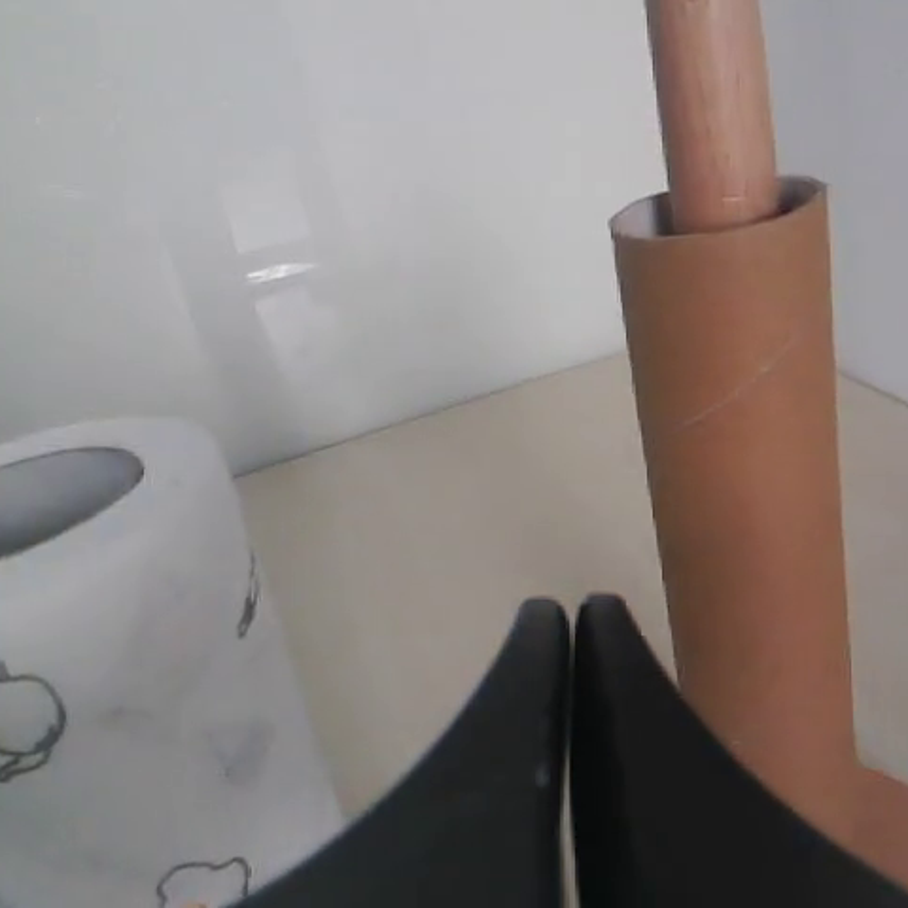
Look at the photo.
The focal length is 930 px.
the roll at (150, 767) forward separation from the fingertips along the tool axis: 51 millimeters.
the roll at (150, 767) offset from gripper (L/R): 84 millimeters to the left.
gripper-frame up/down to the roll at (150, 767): 60 millimeters down.
